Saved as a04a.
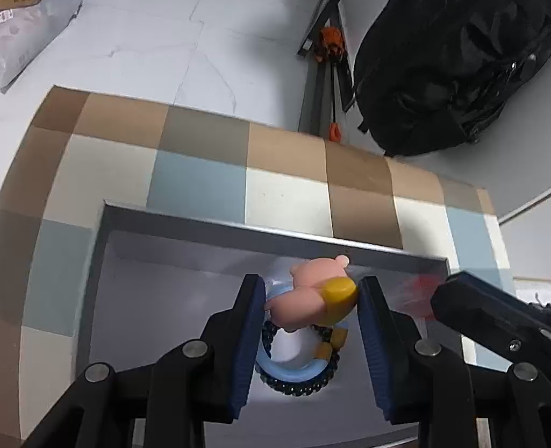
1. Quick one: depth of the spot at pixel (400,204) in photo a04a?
26.4cm
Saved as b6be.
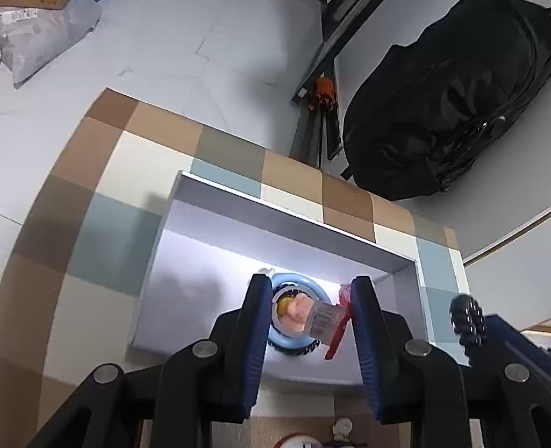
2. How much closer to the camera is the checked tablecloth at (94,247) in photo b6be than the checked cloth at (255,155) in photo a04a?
4.7cm
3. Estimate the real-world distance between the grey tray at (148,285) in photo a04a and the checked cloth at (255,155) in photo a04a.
11.8cm
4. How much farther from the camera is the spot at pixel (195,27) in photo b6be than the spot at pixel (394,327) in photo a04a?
100.0cm
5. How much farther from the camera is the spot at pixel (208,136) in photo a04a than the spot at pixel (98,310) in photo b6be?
5.5cm
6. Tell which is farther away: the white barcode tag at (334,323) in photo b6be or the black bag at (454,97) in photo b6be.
The black bag
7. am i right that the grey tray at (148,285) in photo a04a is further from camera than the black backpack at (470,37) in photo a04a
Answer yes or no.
No
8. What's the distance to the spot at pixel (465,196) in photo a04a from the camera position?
30.2cm
